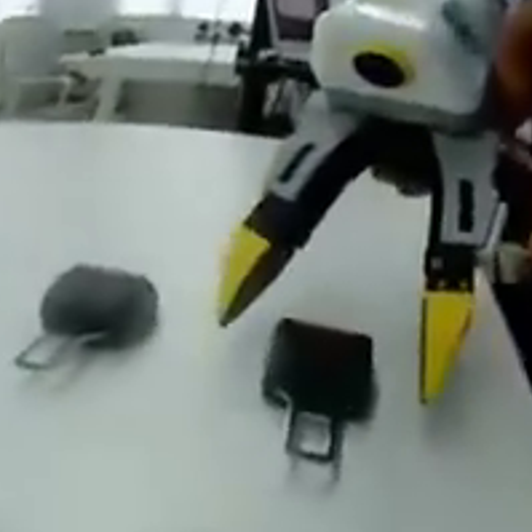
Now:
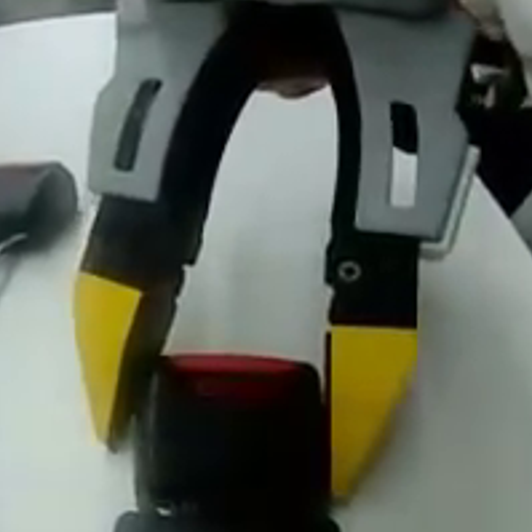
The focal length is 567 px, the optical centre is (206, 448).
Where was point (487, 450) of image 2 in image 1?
out of view
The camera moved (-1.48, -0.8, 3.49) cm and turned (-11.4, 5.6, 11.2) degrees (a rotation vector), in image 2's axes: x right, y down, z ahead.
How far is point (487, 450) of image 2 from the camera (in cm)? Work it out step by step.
Match in image 1: out of view, so can't triangulate
Depth ≈ 17.3 cm
